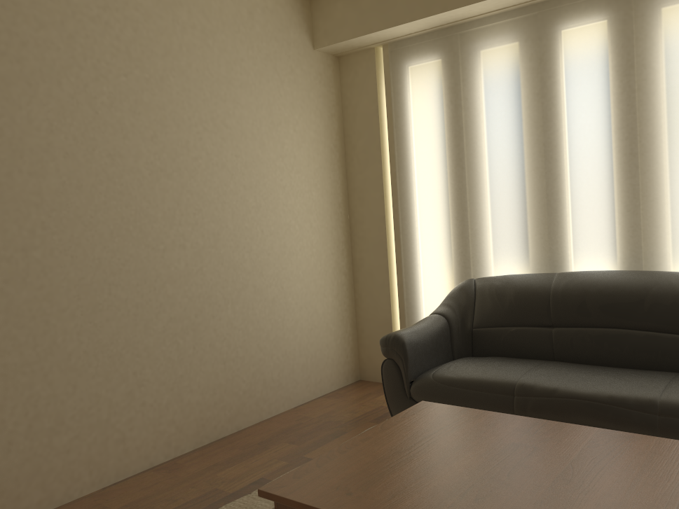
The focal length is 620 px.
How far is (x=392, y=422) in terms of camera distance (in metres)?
2.57

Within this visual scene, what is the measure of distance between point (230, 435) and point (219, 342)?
60cm

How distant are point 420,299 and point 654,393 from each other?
2023mm

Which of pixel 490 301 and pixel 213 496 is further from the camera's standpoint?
pixel 490 301

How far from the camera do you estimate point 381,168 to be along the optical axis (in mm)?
4749

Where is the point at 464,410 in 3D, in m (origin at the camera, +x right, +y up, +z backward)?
(0.54, -0.67, -2.66)

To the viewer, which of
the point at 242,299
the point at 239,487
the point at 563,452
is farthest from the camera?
the point at 242,299

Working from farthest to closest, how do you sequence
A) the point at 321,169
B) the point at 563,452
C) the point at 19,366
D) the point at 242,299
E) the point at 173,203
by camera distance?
the point at 321,169 > the point at 242,299 > the point at 173,203 > the point at 19,366 > the point at 563,452

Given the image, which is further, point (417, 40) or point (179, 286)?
point (417, 40)

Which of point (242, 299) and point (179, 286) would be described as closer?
point (179, 286)

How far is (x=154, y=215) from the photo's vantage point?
140 inches

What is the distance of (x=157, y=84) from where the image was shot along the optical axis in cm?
357

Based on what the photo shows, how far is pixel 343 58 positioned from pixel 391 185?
1093 millimetres

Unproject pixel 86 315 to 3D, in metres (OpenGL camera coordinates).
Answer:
(-1.31, -0.32, -3.21)

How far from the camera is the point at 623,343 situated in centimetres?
334

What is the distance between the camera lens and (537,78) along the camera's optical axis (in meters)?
3.93

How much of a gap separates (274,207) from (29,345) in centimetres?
185

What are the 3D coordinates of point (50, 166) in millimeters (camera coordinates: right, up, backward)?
(-1434, 439, -3074)

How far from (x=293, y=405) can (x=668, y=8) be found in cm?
341

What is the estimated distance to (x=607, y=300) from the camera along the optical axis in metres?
3.41

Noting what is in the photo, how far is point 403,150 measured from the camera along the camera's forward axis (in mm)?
4591

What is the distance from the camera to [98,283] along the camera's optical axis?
3.27 metres

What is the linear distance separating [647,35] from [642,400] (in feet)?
6.82
